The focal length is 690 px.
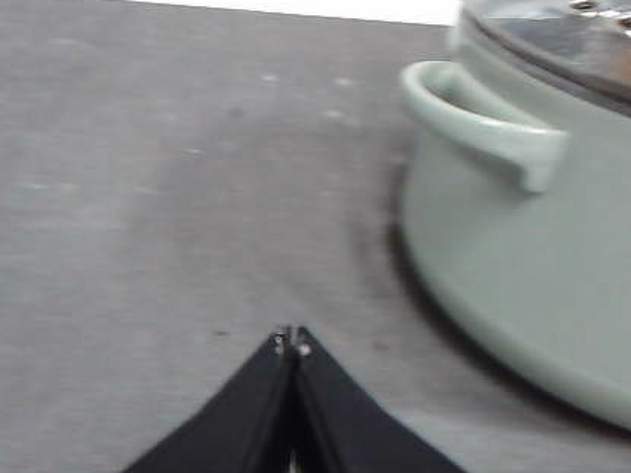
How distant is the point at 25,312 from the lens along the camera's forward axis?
1.004 feet

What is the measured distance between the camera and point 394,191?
0.44m

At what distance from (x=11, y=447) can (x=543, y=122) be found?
8.67 inches

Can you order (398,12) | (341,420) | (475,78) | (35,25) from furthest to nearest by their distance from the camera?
(398,12) → (35,25) → (475,78) → (341,420)

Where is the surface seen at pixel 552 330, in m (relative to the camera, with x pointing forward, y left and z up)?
(0.267, -0.089, -0.035)

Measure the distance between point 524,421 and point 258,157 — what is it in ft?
0.80

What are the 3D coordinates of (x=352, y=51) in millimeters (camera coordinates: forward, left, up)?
(672, -36, 181)

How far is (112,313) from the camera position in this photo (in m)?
0.31

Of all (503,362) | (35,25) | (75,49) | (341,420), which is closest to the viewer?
(341,420)

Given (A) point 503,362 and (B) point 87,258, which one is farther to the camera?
(B) point 87,258

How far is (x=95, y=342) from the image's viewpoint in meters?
0.30

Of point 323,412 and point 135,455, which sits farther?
point 135,455

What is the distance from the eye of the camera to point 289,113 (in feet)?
1.73

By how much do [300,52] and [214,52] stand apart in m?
0.08

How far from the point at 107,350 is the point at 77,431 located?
0.04 metres

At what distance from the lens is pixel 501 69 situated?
0.26 m

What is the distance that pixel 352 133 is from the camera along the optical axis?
1.670 ft

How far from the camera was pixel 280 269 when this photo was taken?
356 mm

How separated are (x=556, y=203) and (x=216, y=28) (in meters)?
0.51

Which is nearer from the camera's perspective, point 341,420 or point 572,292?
point 341,420

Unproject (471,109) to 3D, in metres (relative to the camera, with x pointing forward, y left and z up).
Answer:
(0.272, -0.061, 0.050)

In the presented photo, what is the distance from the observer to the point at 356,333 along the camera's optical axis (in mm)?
322

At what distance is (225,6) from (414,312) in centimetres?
52.3
